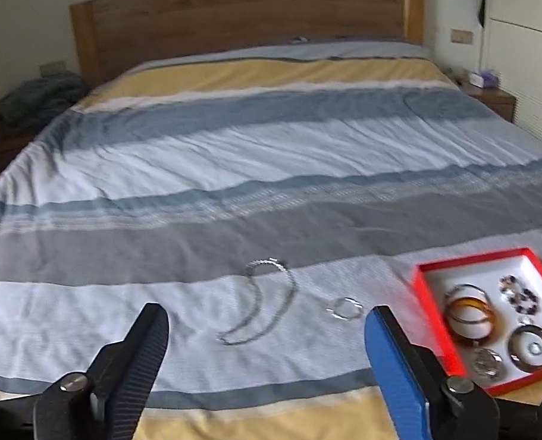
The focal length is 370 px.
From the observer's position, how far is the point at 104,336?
42.3 centimetres

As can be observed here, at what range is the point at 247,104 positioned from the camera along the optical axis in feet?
3.794

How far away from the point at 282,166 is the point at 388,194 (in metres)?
0.236

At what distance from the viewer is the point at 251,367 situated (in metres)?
0.390

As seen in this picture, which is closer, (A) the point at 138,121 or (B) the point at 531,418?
(B) the point at 531,418

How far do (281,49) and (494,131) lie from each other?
0.951 meters

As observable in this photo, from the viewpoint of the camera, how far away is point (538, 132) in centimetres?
151.5

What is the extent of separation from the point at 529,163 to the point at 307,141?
59.3 centimetres

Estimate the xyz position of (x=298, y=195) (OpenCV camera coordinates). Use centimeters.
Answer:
(5.2, -4.5, 67.6)

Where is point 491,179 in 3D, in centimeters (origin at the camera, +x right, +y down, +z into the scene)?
(48.4, -8.7, 70.0)

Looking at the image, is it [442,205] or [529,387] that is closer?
[529,387]

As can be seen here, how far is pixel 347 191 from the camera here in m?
0.684

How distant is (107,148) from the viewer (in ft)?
3.146

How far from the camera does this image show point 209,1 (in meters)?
1.527

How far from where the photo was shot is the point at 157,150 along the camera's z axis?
89.8 centimetres

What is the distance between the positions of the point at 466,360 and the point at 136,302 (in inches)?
17.10

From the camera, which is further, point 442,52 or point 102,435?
point 442,52
